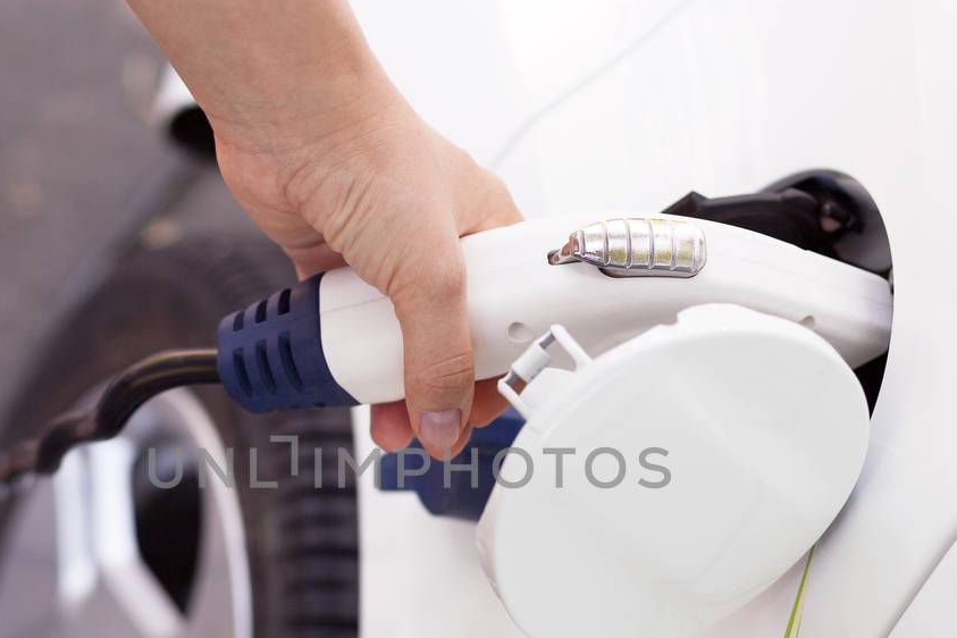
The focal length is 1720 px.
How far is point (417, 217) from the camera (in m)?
0.710
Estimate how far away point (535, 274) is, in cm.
70.1
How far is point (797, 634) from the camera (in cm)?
68.6
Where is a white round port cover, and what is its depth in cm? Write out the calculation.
Location: (669, 478)
Endpoints: (502, 598), (840, 359)
Size in pixels = √((840 - 502)² + (598 - 359)²) = 414 px
Physical size ≈ 15.7 cm
Depth = focal length × physical size / size in pixels = 1720 × 15.7 / 414 = 65.2 cm
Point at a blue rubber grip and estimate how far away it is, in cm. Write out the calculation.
Location: (278, 353)
Endpoints: (262, 299), (293, 405)
Size in pixels = √((293 - 262)² + (405 - 299)²) = 110 px
Physical size ≈ 5.0 cm
Depth = focal length × physical size / size in pixels = 1720 × 5.0 / 110 = 78.2 cm
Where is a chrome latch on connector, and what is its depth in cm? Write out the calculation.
Location: (638, 248)
Endpoints: (553, 248), (707, 248)
Size in pixels = 707 - 553 = 154 px
Physical size ≈ 6.0 cm
Depth = focal length × physical size / size in pixels = 1720 × 6.0 / 154 = 67.0 cm
